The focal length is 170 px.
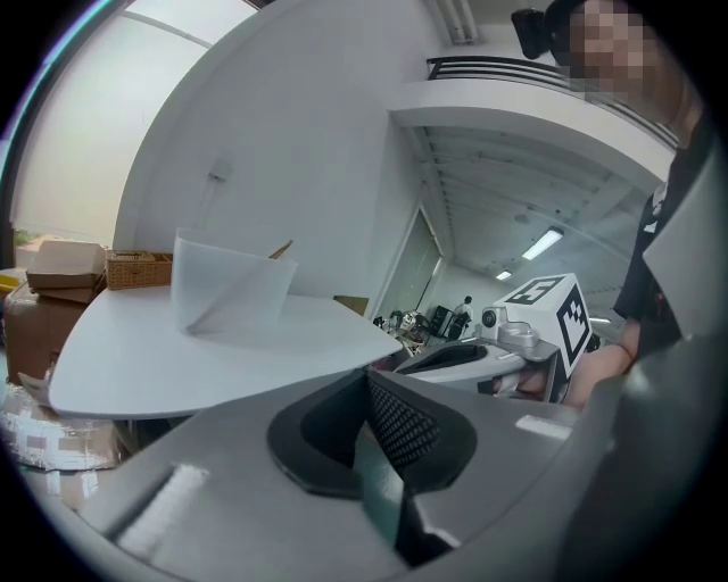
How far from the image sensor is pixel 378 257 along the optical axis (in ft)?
6.38

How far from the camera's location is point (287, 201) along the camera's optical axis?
87.6cm

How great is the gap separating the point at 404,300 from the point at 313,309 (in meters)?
3.07

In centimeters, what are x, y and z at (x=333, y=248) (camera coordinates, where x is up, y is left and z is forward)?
(32.9, 24.1, 133.3)

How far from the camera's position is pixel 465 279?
180.58 inches

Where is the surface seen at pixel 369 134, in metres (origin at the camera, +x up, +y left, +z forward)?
(1.238, -0.040, 1.092)

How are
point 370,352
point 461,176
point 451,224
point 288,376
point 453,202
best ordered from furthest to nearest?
point 451,224, point 453,202, point 461,176, point 370,352, point 288,376

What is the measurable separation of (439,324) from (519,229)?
3224mm

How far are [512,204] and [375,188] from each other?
2056 mm

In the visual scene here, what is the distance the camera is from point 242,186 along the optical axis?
0.65m

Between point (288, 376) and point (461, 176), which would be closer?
point (288, 376)

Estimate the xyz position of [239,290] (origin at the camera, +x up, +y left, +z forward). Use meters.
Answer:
(-0.003, 0.349, 0.420)

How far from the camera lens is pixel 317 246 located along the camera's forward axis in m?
1.20

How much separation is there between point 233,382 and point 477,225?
3.86 metres

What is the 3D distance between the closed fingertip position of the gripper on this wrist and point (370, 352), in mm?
593

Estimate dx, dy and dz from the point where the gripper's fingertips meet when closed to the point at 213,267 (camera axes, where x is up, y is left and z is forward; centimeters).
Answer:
(10.7, 37.7, 22.9)

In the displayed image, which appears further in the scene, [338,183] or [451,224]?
[451,224]

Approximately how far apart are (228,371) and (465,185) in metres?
3.01

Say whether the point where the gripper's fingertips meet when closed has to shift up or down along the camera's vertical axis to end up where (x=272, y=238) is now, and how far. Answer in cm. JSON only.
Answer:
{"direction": "up", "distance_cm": 35.0}

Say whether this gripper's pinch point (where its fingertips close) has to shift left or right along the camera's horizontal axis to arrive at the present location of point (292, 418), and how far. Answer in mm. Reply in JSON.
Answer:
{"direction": "left", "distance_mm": 35}

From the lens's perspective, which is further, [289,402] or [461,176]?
[461,176]

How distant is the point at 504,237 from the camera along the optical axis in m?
2.68

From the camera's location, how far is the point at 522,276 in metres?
3.64

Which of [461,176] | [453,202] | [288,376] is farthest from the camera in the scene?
[453,202]

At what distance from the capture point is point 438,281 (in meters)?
4.86

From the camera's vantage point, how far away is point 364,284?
1931mm

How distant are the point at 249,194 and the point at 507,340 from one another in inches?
41.00
